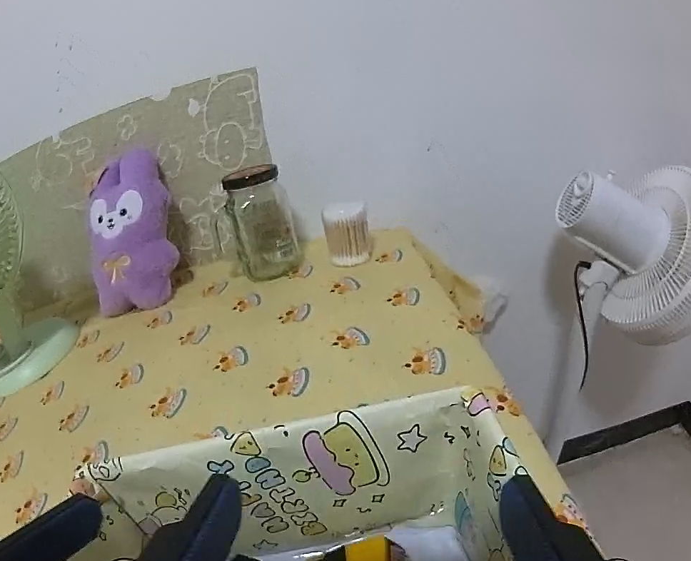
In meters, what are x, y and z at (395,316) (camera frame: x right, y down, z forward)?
(0.049, 0.035, 0.432)

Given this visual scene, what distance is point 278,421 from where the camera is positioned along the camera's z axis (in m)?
0.322

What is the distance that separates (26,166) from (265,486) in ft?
2.188

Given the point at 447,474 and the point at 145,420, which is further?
the point at 145,420

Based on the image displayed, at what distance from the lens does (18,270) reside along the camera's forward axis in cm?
41.6

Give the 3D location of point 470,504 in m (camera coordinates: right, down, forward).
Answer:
(0.056, 0.098, 0.171)

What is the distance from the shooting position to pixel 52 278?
631 millimetres

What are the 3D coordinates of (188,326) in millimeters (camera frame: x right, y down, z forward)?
(-182, 48, 488)

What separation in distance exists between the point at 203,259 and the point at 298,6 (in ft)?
1.329

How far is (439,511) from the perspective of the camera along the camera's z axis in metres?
0.202

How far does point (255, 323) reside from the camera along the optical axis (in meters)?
0.466

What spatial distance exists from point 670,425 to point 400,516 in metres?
1.279

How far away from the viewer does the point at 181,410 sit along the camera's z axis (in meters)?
0.352

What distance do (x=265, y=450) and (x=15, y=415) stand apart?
1.380 ft

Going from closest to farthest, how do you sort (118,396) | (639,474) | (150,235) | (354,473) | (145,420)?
(354,473)
(145,420)
(118,396)
(150,235)
(639,474)

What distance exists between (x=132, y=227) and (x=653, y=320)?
0.701 metres

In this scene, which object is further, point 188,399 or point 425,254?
point 425,254

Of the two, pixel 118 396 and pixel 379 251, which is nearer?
pixel 118 396

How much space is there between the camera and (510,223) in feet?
2.279

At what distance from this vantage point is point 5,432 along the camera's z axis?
0.364 m

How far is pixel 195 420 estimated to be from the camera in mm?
338

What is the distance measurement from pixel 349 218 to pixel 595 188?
32.2 centimetres

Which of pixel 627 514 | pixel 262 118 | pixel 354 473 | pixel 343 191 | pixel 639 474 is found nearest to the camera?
pixel 354 473
